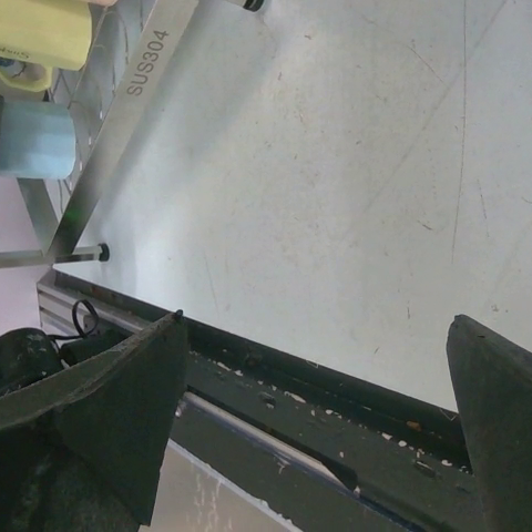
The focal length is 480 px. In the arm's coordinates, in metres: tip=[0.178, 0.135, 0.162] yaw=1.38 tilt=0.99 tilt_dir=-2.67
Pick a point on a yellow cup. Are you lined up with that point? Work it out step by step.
Yellow cup: at (26, 30)
Going straight down, the gripper lands at: (512, 262)
Gap right in the image ≈ -0.402 m
Gap up in the image ≈ 0.176 m
Image right, in the arm's axes = (cos(yaw), sin(yaw)) = (cos(1.38), sin(1.38)) = (0.190, 0.982)
Image up, in the arm's axes = (-sin(yaw), cos(yaw)) = (-0.982, 0.190)
Move = gap right * image right + gap up * image up = -0.402 * (0.190, 0.982) + 0.176 * (-0.982, 0.190) = (-0.249, -0.361) m
Target = tip + move = (0.178, 0.135) + (-0.249, -0.361) = (-0.071, -0.226) m
Distance to move = sqrt((-0.249)^2 + (-0.361)^2) = 0.439 m
Lined up (within 0.02 m)? 0.439 >= 0.02, so no
